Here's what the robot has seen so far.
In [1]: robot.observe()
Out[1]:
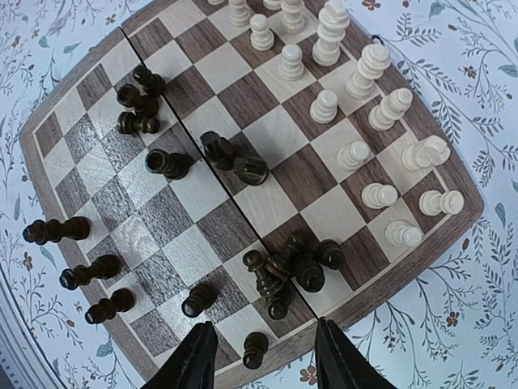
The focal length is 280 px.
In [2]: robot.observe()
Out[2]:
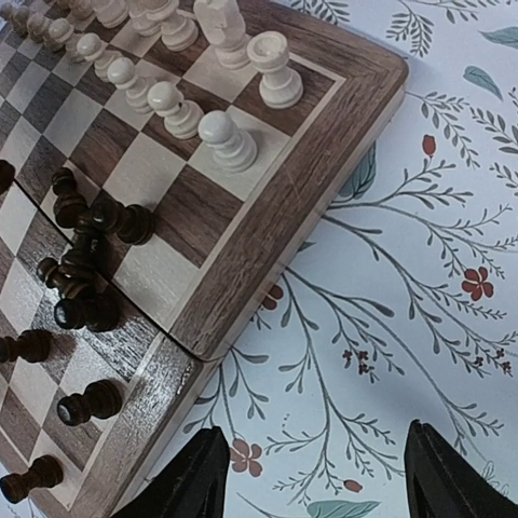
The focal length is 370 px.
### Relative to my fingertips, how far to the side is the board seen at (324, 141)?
0.004 m right

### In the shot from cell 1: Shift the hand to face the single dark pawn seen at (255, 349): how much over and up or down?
0.004 m left, 0.060 m down

